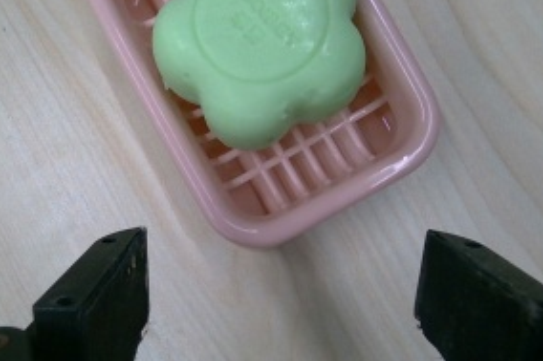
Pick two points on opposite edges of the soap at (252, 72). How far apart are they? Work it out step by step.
Actual size ≈ 6.1 cm
Endpoints: (159, 72), (364, 72)
Size in the image = 364 − 159 = 205 px
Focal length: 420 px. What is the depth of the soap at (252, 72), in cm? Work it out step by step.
Distance = focal length × actual size ÷ size in the image = 420 × 6.1 ÷ 205 = 12.5 cm
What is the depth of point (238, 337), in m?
0.168
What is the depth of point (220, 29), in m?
0.118
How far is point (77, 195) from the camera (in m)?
0.173
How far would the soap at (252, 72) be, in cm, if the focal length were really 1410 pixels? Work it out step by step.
Distance = focal length × actual size ÷ size in the image = 1410 × 6.1 ÷ 205 = 42.0 cm
